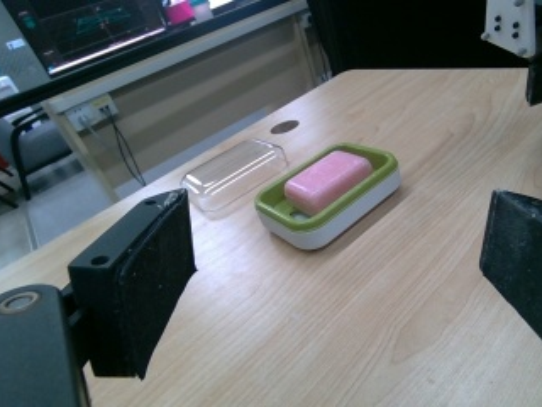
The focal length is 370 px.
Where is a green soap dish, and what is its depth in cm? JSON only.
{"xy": [305, 231], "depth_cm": 31.3}
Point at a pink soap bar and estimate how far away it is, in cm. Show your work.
Position in the image: (327, 178)
Opposite edges: (293, 202), (361, 157)
Apparent size = √((361 − 293)² + (202 − 157)²) = 82 px
Physical size ≈ 7.9 cm
Distance = focal length × physical size ÷ apparent size = 370 × 7.9 ÷ 82 = 35.6 cm
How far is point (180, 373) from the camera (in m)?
0.267
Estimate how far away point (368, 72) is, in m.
0.701
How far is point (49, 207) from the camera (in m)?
2.484
